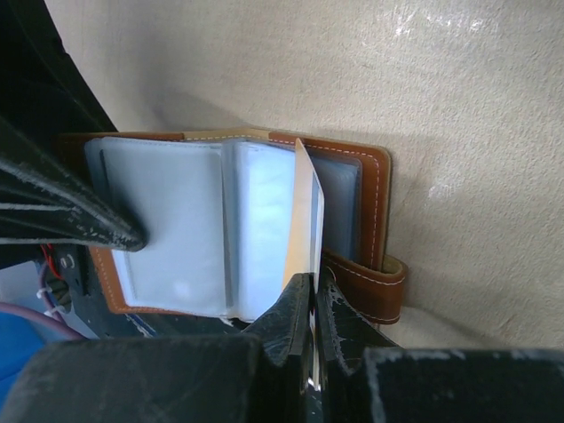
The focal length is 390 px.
How far is the card holder near (369, 273) from where the picture was taken in centimetres?
About 14.5 cm.
can u tell if the card holder near (369, 273) is left or right of gripper
Right.
